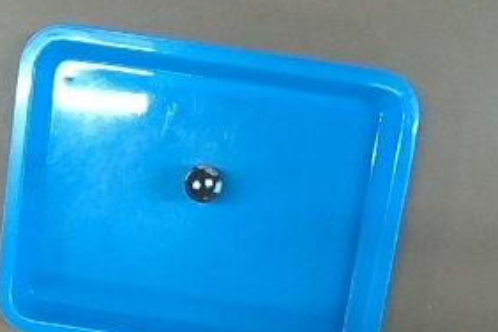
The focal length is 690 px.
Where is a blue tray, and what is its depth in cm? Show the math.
Pixel: (265, 274)
Opposite edges: (9, 173), (398, 230)
Span in pixels = √((398 − 9)² + (230 − 173)²) = 393 px
True span ≈ 33.3 cm
Depth = focal length × true span / span in pixels = 690 × 33.3 / 393 = 58.5 cm
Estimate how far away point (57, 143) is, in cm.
60.0
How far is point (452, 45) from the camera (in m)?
0.585
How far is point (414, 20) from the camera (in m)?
0.582
